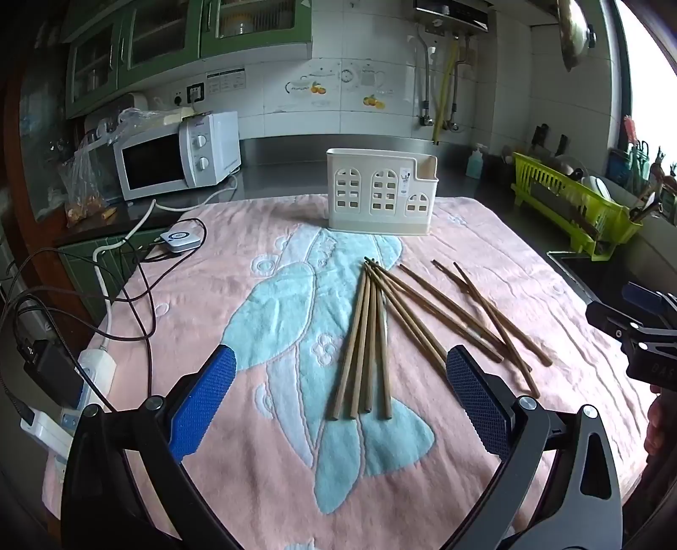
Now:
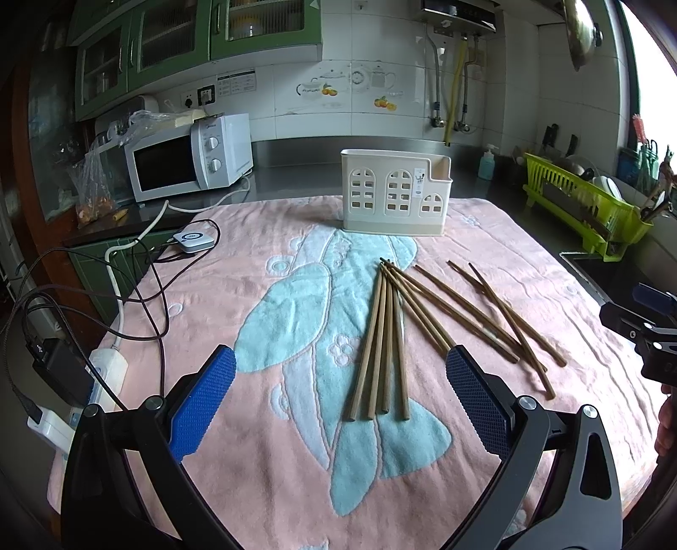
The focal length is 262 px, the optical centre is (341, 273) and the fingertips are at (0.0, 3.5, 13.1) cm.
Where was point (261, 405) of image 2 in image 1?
[245, 404]
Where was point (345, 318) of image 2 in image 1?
[329, 317]
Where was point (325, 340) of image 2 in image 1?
[308, 339]
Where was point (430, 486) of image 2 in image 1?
[414, 485]
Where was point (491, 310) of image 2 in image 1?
[475, 309]
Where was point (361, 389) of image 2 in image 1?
[343, 388]
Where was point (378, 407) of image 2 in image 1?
[361, 406]
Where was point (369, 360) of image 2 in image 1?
[352, 359]
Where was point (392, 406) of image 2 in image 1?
[375, 406]
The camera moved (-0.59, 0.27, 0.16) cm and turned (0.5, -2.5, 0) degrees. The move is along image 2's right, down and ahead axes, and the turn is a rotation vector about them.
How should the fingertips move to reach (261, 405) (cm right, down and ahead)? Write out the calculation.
Match in image 1: (245, 404)
Lens distortion: too large to triangulate
Estimated depth: about 20.6 cm
Right of the camera: about -7.2 cm
Down from the camera: about 11.9 cm
Offset = (right, down, depth) - fingertips = (-7.2, 11.9, 20.6) - (0.0, 3.5, 13.1) = (-7.2, 8.4, 7.5) cm
Between the fingers? no
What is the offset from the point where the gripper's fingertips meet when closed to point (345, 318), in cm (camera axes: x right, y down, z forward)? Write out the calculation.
Match in image 1: (329, 317)
Lens distortion: small
Corrected for the turn = (329, 317) rotated by (-0.5, 2.5, 0) degrees = (340, 319)
Shift in x = 340 - 345 = -5 px, too small to triangulate
Estimated depth: about 29.8 cm
Right of the camera = (x - centre x) * depth / focal length = (345 - 341) * 29.8 / 262 = 0.5 cm
Down from the camera = (y - centre y) * depth / focal length = (318 - 273) * 29.8 / 262 = 5.1 cm
Offset = (right, down, depth) - fingertips = (0.5, 5.1, 29.8) - (0.0, 3.5, 13.1) = (0.5, 1.6, 16.7) cm
Between the fingers? no
